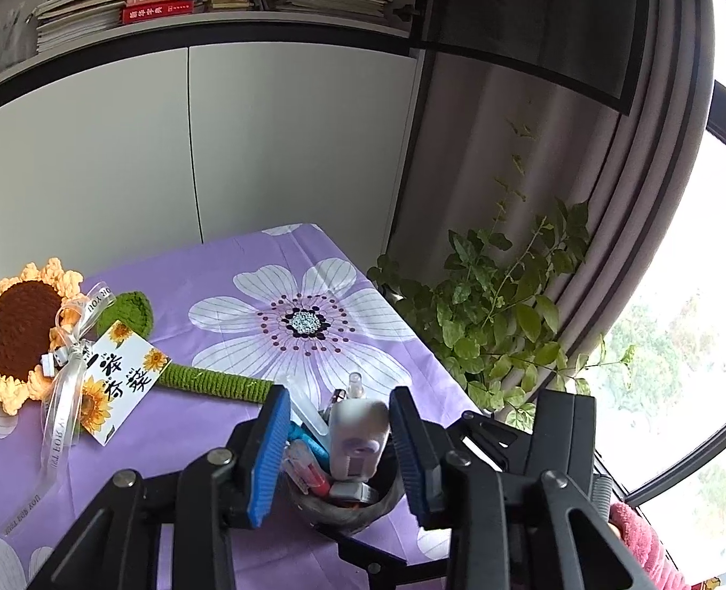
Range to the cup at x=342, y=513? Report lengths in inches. About 5.5 in.
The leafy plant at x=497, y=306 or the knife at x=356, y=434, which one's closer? The knife is nearer.
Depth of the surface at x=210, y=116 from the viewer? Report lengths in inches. 19.7 in or so.
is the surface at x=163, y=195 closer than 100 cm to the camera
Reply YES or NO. YES
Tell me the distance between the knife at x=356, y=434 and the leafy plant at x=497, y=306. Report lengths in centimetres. It comes to 51.2 cm.
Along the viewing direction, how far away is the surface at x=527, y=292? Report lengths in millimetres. Its depth is about 601 mm.
